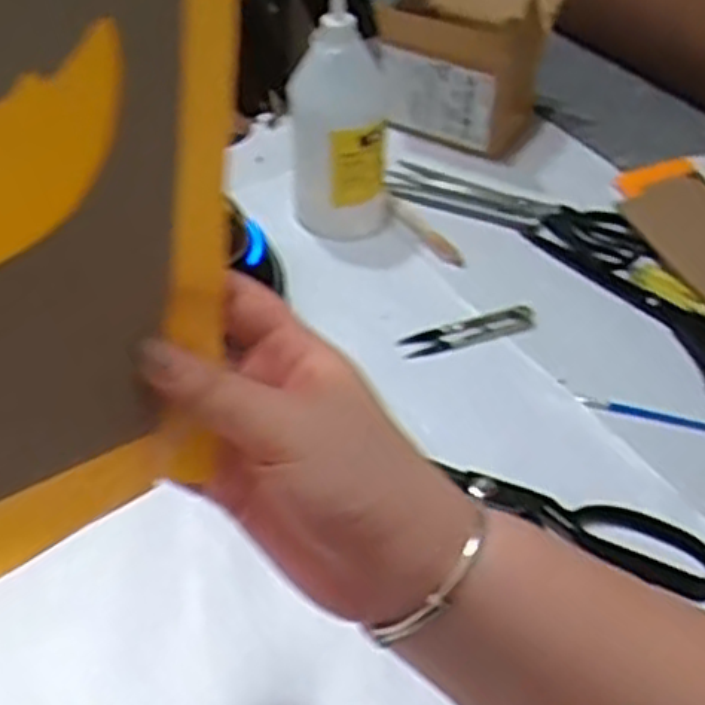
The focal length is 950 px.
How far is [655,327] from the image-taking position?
0.71 metres

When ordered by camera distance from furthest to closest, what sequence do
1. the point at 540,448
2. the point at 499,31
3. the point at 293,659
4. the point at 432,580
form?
the point at 499,31, the point at 540,448, the point at 293,659, the point at 432,580

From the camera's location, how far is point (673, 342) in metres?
0.70

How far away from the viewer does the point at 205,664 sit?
1.658 ft

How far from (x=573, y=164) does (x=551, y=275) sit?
0.15 metres

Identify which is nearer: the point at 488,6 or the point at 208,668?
the point at 208,668

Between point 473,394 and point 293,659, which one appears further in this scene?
point 473,394

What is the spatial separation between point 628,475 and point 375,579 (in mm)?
318

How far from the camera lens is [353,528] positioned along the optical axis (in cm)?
33.1

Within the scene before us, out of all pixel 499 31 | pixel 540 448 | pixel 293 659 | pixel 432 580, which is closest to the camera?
pixel 432 580

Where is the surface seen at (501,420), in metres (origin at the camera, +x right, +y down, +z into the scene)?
(0.103, 0.046, 0.659)

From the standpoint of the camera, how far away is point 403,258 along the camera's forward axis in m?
0.77

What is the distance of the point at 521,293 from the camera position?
2.645 ft

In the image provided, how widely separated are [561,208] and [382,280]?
16.4cm

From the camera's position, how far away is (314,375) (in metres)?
0.35

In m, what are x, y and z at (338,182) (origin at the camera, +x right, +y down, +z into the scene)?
(-0.011, -0.133, 0.742)

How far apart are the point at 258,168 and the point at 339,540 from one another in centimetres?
58.5

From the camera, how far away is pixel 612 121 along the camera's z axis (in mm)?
902

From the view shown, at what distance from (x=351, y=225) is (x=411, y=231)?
0.05 metres

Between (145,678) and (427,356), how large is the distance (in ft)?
0.97

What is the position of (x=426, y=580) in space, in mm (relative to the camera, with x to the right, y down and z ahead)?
(26, 82, 342)

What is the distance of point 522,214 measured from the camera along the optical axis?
0.80 meters
